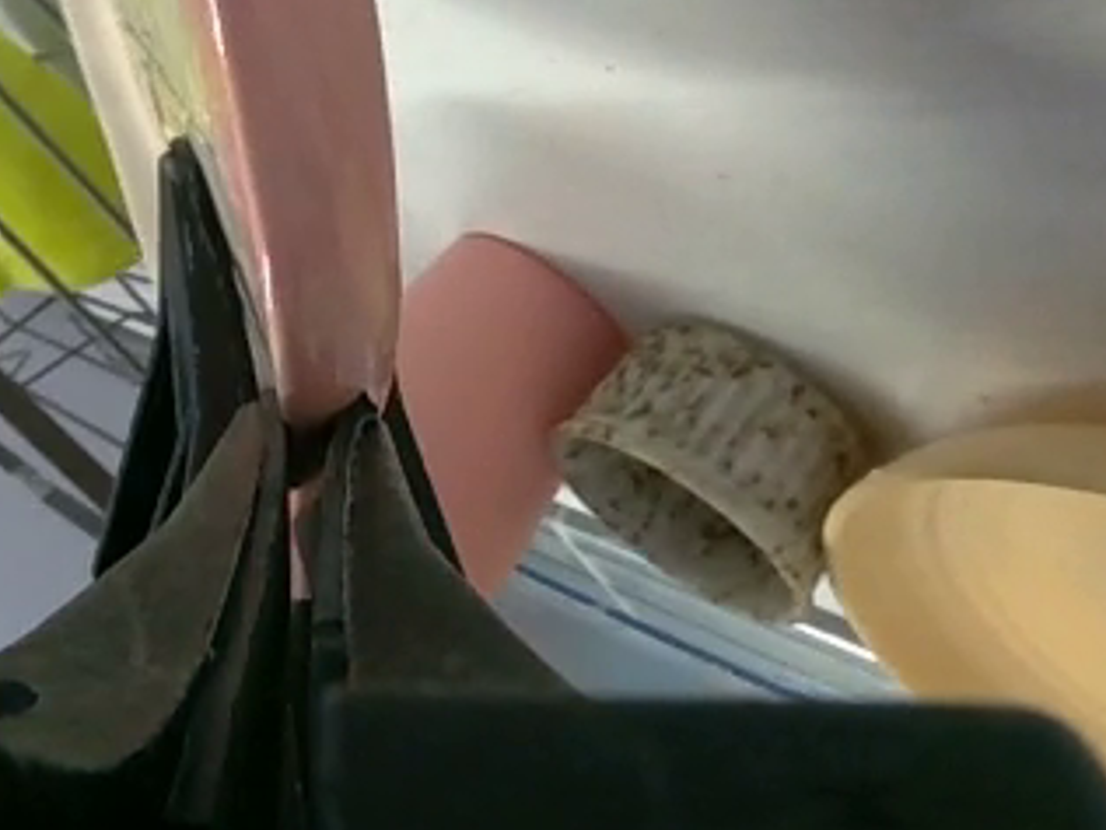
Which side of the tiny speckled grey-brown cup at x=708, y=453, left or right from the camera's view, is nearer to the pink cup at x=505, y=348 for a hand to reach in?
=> left
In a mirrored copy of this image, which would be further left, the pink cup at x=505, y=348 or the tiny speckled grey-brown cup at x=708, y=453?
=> the tiny speckled grey-brown cup
